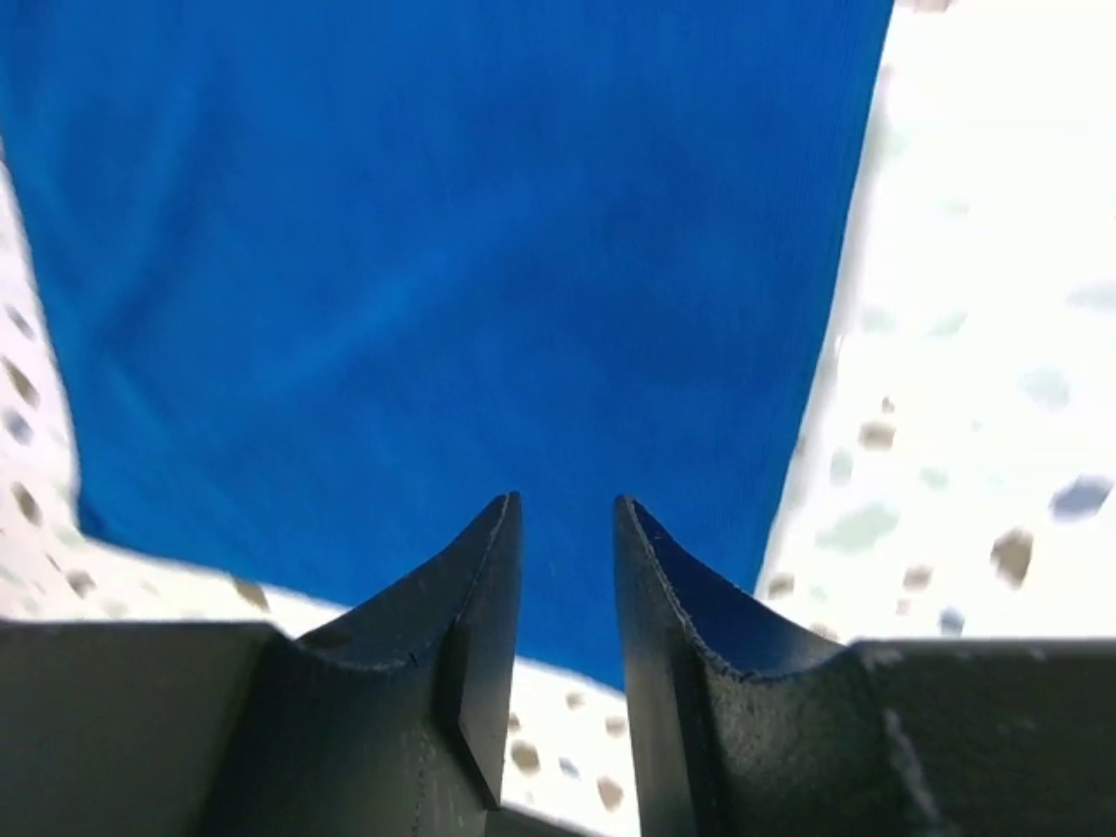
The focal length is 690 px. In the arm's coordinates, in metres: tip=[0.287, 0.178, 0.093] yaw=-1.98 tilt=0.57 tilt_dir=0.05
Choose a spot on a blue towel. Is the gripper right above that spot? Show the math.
Blue towel: pixel (386, 265)
Where the gripper would land: (637, 396)
Gap right in the picture ≈ -0.085 m
Gap up in the picture ≈ 0.038 m
Picture right, in the arm's axes = (cos(yaw), sin(yaw)) = (cos(-1.98), sin(-1.98)) = (-0.398, -0.917)
Picture up, in the arm's axes = (-sin(yaw), cos(yaw)) = (0.917, -0.398)
Move = gap right * picture right + gap up * picture up = -0.085 * (-0.398, -0.917) + 0.038 * (0.917, -0.398) = (0.069, 0.063) m
Goal = tip + move = (0.287, 0.178) + (0.069, 0.063) = (0.356, 0.241) m
Distance to move = sqrt(0.069^2 + 0.063^2) = 0.093 m
Lined up (within 0.02 m)? 0.093 >= 0.02, so no
